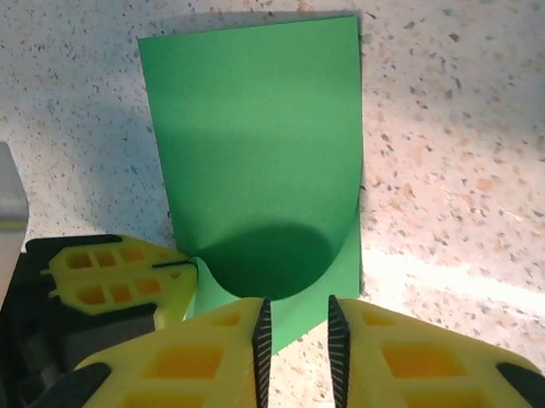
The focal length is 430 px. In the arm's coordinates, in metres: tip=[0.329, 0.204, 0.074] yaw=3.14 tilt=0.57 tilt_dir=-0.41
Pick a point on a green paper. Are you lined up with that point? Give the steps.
Green paper: pixel (256, 114)
Going straight down, the gripper lands at: (396, 219)
Error right in the picture ≈ -0.056 m
Error up in the picture ≈ 0.033 m
Picture right, in the arm's axes = (cos(yaw), sin(yaw)) = (cos(3.14), sin(3.14)) = (-1.000, 0.002)
Picture up, in the arm's axes = (-sin(yaw), cos(yaw)) = (-0.002, -1.000)
Move = error right · picture right + error up · picture up = -0.056 · (-1.000, 0.002) + 0.033 · (-0.002, -1.000) = (0.056, -0.033) m
Target = tip + move = (0.329, 0.204) + (0.056, -0.033) = (0.385, 0.171) m
Length of the move = √(0.056² + (-0.033)²) = 0.065 m
Lined up (within 0.02 m)? 0.065 ≥ 0.02, so no
